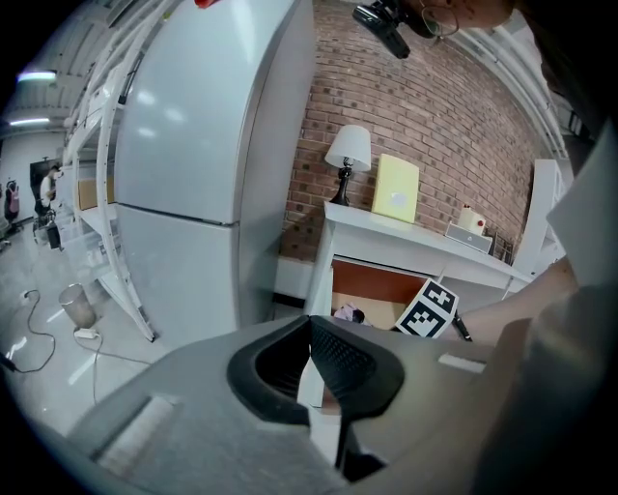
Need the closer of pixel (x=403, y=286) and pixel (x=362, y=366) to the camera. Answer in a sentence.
Looking at pixel (x=403, y=286) and pixel (x=362, y=366), the camera sits closer to pixel (x=362, y=366).
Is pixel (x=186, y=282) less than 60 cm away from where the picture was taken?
Yes.
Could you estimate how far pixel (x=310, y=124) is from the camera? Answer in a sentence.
The estimated depth of pixel (x=310, y=124) from the camera is 66.2 cm.
